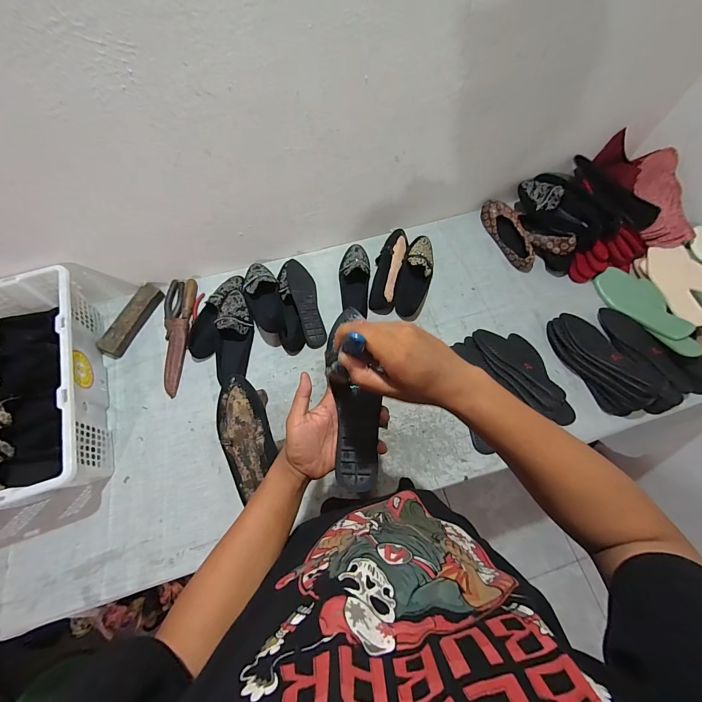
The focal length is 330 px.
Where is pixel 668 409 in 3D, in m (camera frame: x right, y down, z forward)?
(0.719, 0.132, 0.754)

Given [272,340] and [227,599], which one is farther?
[272,340]

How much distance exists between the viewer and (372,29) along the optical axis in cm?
53.8

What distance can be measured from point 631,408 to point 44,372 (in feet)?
4.398

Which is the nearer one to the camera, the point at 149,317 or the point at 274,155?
the point at 274,155

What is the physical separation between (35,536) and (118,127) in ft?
2.649

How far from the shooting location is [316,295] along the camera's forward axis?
0.891 metres

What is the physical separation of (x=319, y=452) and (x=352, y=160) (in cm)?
63.4

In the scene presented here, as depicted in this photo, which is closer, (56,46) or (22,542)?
(56,46)

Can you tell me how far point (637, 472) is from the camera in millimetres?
1268

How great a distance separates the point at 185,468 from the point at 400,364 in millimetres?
640

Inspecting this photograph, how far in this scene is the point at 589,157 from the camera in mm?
946

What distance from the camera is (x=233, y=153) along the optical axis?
65.7 centimetres

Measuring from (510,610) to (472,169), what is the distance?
98.0 centimetres

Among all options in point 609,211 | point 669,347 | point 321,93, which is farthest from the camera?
point 609,211

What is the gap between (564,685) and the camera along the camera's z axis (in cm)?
19.0

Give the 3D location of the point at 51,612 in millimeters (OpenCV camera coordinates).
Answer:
(-555, 486, 617)

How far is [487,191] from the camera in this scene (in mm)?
1000

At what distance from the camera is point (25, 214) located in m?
0.775

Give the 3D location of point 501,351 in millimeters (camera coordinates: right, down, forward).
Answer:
(372, 2, 820)

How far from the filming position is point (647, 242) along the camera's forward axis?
0.890 meters

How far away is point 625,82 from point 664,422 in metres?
1.123

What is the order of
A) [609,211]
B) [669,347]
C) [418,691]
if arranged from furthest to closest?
[609,211] > [669,347] > [418,691]
